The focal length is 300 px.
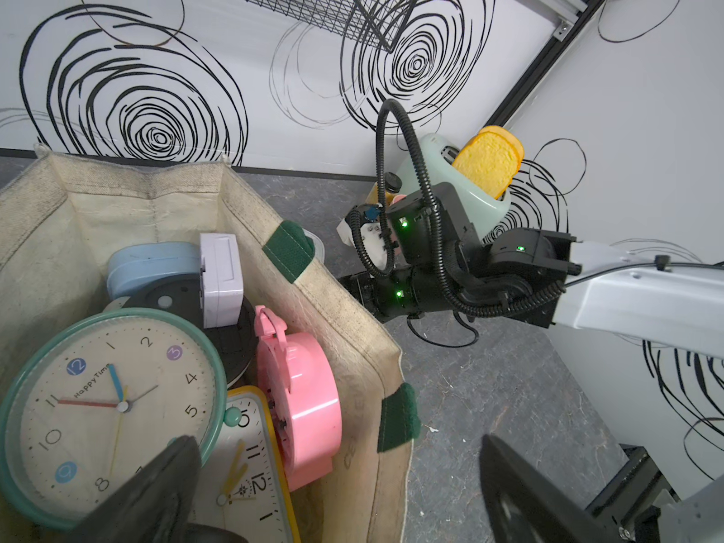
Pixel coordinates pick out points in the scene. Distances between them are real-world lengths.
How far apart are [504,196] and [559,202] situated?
20.4 cm

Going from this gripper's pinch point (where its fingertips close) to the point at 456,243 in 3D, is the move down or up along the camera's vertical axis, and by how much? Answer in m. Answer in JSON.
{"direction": "up", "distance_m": 0.075}

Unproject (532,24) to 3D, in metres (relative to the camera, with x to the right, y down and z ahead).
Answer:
(0.350, -0.479, 0.663)

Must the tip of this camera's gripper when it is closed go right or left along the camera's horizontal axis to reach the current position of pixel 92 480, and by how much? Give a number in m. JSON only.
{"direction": "left", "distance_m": 0.152}

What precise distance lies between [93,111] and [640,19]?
974 mm

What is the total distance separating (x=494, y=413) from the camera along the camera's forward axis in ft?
1.751

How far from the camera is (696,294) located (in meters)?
0.227

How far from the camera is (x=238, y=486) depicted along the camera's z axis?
223mm

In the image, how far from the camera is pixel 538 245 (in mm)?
282

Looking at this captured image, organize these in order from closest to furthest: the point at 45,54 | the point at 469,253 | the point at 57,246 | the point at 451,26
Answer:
the point at 57,246
the point at 469,253
the point at 45,54
the point at 451,26

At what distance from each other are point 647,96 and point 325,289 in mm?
742

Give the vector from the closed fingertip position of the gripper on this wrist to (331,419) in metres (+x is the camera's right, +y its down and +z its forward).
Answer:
(-0.017, 0.052, 0.130)

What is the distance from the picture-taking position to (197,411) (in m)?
0.200

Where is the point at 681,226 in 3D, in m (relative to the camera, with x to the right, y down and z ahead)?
(0.567, -0.074, 0.587)

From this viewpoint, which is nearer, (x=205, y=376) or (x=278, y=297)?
(x=205, y=376)

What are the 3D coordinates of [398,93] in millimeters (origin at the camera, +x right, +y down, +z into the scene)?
(74, -354, 658)

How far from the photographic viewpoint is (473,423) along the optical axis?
0.504m

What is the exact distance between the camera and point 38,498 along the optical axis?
0.149 meters

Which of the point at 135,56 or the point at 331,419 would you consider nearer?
the point at 331,419

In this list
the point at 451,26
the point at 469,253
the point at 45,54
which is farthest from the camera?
the point at 451,26

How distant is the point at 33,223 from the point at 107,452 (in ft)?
0.472

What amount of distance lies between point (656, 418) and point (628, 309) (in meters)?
0.587

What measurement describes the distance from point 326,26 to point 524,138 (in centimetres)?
55.0

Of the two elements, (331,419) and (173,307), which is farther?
(173,307)

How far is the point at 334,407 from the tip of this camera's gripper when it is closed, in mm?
139

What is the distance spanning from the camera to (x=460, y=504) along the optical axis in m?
0.421

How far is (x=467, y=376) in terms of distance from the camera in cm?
55.2
